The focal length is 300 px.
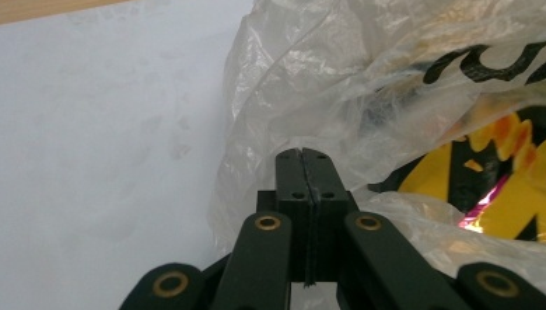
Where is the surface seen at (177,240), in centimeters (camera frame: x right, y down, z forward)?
(-4.9, 4.4, 15.4)

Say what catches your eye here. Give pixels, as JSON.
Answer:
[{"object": "plastic bag", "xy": [364, 94]}]

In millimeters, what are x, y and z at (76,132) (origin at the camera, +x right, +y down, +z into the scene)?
(-125, -14, 190)

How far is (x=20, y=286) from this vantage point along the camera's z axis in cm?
13.8

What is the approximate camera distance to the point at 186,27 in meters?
0.26

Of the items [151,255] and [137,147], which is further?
[137,147]

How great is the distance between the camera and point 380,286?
5.5cm

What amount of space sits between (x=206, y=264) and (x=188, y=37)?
186mm

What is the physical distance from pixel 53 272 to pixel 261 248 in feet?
0.44

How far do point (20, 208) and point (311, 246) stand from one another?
0.17 meters

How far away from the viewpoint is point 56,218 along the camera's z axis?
15.8 centimetres

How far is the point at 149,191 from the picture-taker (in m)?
0.17

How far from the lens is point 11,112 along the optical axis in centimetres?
19.6

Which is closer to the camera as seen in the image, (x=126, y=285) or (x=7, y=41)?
(x=126, y=285)

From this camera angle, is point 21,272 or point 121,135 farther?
point 121,135

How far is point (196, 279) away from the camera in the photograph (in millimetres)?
57

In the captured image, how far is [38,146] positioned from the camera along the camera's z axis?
18.2 centimetres

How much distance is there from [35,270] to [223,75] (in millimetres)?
162
